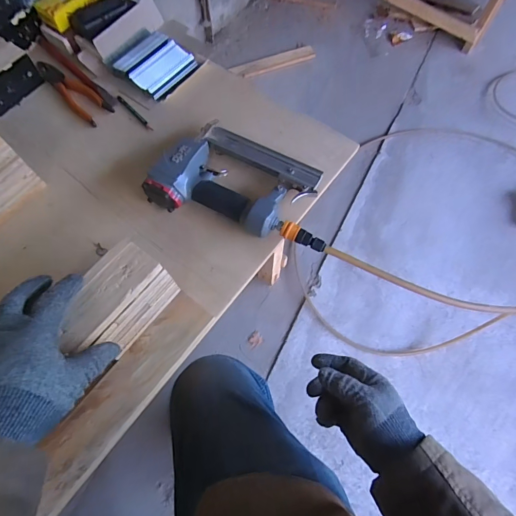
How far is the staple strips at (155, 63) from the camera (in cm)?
64.7
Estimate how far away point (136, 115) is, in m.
0.617
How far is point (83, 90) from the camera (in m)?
0.626
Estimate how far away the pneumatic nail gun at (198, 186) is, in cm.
53.1
